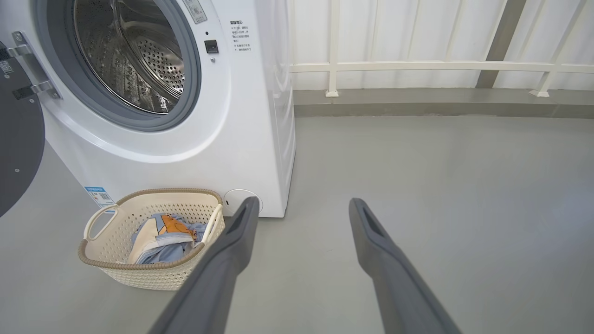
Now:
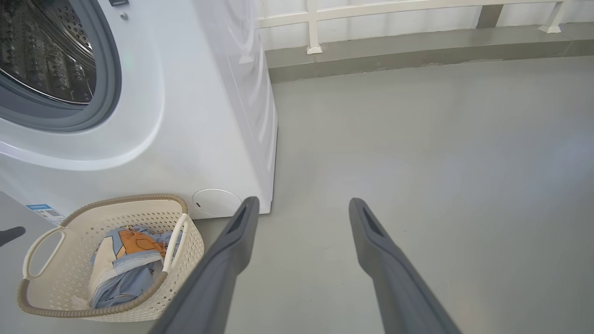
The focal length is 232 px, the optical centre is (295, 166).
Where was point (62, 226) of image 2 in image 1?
[117, 204]
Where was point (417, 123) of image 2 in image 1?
[415, 161]
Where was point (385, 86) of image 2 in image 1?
[390, 128]
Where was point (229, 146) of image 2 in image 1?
[263, 155]
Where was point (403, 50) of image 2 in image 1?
[409, 101]
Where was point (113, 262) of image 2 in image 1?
[156, 237]
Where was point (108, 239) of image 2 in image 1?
[152, 220]
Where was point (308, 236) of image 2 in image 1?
[313, 240]
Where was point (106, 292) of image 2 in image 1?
[148, 257]
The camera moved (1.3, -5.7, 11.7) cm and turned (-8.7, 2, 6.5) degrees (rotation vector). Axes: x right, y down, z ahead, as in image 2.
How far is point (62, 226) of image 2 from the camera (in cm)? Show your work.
Same point in image 1: (117, 204)
Lens distortion: too large to triangulate
Depth by eye ≈ 43.6 cm
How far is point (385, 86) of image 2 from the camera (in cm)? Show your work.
Same point in image 1: (390, 128)
Lens distortion: small
Without the rotation = (390, 128) rotated by (8.7, -2, -6.5) degrees = (377, 81)
Parallax in x = 377 − 385 = -8 px, too small to triangulate
Depth by eye ≈ 90.4 cm
